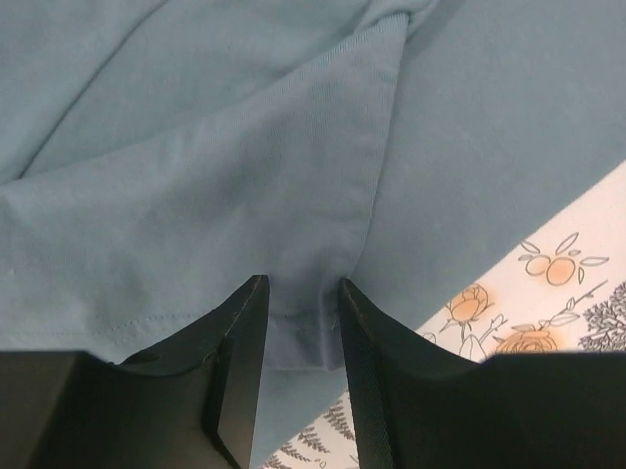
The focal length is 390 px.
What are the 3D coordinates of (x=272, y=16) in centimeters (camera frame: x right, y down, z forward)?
(-1.3, -7.2, 13.0)

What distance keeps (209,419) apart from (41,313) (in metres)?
0.143

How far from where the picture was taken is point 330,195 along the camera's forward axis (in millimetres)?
147

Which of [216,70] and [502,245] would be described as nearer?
[216,70]

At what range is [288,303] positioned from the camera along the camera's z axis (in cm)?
16.3

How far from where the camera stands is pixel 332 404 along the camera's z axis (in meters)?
0.186

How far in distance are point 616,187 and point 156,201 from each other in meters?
0.175

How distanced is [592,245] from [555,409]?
0.158 meters

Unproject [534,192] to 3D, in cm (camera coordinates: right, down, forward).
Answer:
(8.5, -1.6, 15.1)

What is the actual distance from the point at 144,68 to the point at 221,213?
58 millimetres

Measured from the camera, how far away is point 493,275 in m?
0.165

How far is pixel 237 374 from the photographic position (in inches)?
3.71

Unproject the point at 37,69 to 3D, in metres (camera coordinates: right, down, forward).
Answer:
(-0.099, -0.059, 0.138)

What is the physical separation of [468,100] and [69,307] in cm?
18.2

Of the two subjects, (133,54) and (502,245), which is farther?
(502,245)

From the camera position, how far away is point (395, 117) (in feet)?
0.464

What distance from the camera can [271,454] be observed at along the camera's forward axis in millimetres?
199

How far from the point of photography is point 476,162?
0.146m

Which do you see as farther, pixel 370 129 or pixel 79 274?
pixel 79 274

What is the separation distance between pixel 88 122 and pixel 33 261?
6.4 centimetres

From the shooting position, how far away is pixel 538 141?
0.473ft
